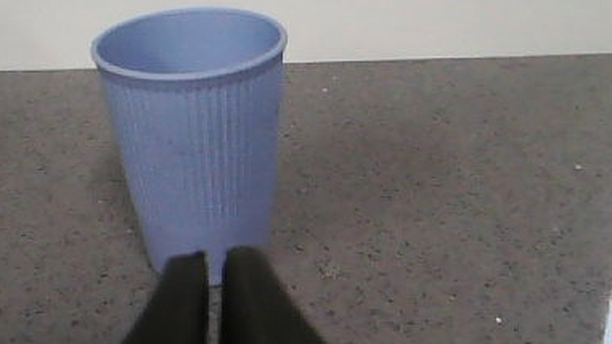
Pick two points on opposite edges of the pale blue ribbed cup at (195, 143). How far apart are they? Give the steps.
Actual span ≈ 6.7 cm
Edge pixels: (116, 138), (276, 150)
Span in the image = sqrt((276 - 116)^2 + (150 - 138)^2) = 160 px
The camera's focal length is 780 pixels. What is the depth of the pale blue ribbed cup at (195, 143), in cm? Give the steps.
Distance from the camera = focal length * actual span / span in the image = 780 * 6.7 / 160 = 32.7 cm
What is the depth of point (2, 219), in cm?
41.4
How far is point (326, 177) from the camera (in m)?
0.430
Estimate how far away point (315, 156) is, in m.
0.451
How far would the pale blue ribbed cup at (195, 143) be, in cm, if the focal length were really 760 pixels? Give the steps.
Distance from the camera = focal length * actual span / span in the image = 760 * 6.7 / 160 = 31.8 cm
